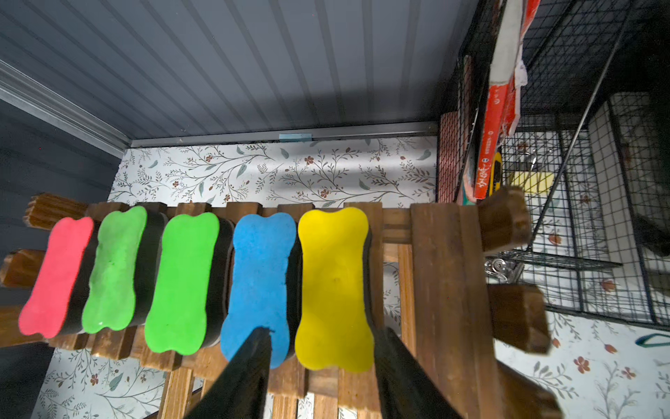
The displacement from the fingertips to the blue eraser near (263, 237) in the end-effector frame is 1.4 inches to the left, 0.6 inches up and 1.8 inches forward.
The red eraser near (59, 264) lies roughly 7.4 inches from the fingertips.
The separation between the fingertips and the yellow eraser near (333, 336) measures 0.5 inches.
